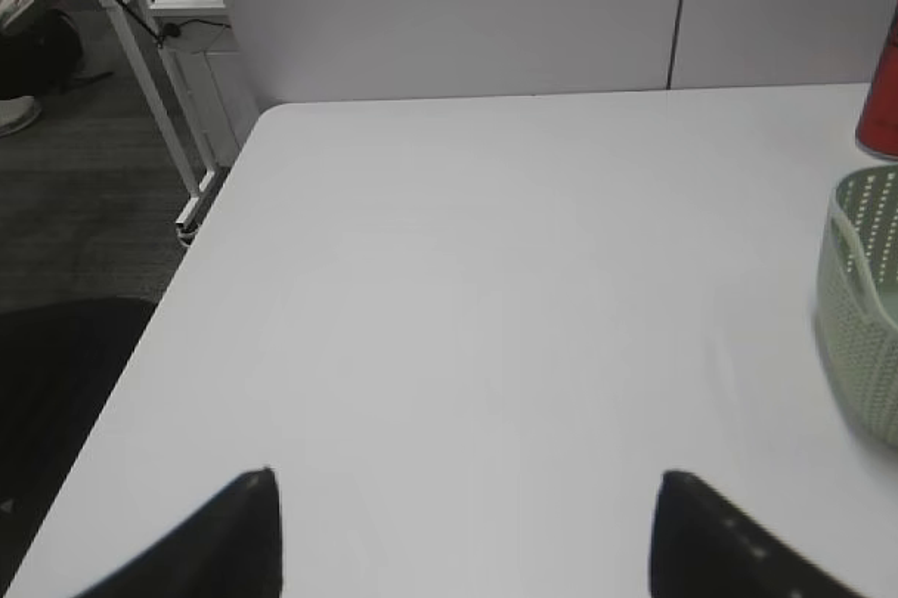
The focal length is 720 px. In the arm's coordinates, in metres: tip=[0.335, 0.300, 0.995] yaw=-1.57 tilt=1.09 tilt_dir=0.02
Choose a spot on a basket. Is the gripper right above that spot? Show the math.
Basket: at (869, 361)
Where the gripper would land: below the image
Offset right in the image ≈ 0.205 m
Offset up in the image ≈ 0.184 m
Image right, in the arm's axes = (cos(yaw), sin(yaw)) = (cos(-1.57), sin(-1.57)) = (0.001, -1.000)
Image up, in the arm's axes = (-sin(yaw), cos(yaw)) = (1.000, 0.001)
Move = offset right · image right + offset up · image up = 0.205 · (0.001, -1.000) + 0.184 · (1.000, 0.001) = (0.184, -0.205) m
New position = tip + move = (0.335, 0.300) + (0.184, -0.205) = (0.519, 0.095) m
Distance to move = √(0.184² + (-0.205)²) = 0.275 m
Lined up (within 0.02 m)? 0.275 ≥ 0.02, so no
